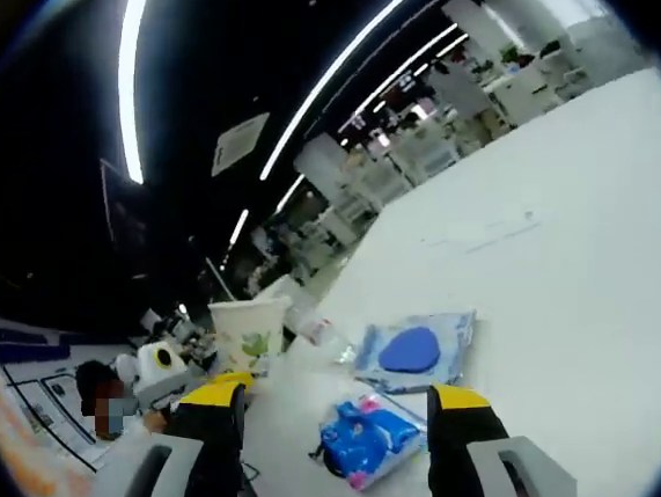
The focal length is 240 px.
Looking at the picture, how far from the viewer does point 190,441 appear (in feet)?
0.162

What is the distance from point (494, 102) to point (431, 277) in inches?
113.59

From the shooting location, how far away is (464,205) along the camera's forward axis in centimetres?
55.4

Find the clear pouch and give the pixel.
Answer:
[411, 350]

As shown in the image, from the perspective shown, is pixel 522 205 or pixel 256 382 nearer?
pixel 256 382

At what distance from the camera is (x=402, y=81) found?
2617 mm

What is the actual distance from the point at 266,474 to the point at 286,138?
4720 mm

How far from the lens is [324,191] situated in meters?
5.290

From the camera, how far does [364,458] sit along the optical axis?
198mm

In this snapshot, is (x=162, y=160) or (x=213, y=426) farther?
(x=162, y=160)

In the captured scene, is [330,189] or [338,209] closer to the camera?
[338,209]

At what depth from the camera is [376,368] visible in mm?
348

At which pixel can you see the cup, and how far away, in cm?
(249, 333), 21.1 cm

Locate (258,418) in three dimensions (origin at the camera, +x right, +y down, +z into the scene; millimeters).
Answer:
(-189, 438, 504)

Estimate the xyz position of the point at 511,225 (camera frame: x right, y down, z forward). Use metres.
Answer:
(0.322, -0.049, 0.351)

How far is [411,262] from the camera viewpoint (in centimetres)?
56.3

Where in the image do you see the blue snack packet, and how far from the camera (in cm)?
(371,435), 22.0 cm

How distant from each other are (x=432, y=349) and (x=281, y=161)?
18.127ft

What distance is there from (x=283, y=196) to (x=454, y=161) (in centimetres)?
387.9

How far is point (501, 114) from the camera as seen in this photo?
200.8cm
